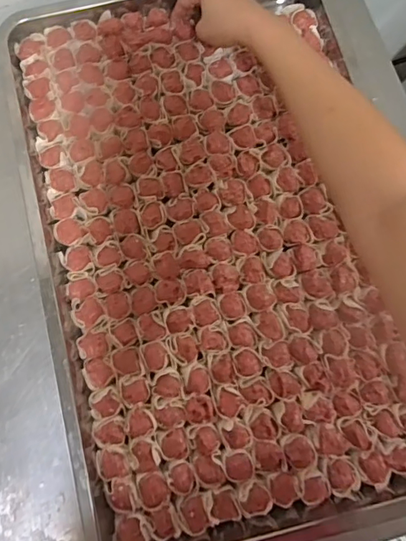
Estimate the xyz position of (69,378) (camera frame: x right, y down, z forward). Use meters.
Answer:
(-0.132, 0.102, 0.469)

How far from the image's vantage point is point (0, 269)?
0.52 m

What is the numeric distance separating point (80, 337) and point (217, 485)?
190 mm

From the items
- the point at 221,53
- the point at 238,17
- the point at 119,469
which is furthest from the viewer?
the point at 221,53

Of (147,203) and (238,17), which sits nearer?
(238,17)

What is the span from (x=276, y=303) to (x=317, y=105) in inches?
8.30

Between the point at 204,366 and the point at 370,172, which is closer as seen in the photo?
the point at 370,172

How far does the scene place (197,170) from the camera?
1.683ft

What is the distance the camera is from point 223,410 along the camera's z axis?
0.50 m

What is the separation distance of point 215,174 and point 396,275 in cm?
25.0

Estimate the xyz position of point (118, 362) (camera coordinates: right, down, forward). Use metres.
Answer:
(-0.087, 0.089, 0.489)

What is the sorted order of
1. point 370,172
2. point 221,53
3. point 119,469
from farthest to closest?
point 221,53, point 119,469, point 370,172

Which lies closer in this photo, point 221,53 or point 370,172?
point 370,172

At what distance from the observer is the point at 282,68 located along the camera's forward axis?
1.347ft

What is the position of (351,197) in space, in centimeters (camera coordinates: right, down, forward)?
(11.1, -5.8, 37.1)

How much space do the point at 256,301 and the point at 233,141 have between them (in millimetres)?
177

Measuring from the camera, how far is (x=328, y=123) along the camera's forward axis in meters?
0.38

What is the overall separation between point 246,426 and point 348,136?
0.962ft

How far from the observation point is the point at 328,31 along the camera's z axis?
53.8cm

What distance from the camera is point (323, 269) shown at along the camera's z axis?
0.52 meters

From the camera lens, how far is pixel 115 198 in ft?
1.65

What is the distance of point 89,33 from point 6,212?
232mm

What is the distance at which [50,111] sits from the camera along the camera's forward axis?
19.91 inches
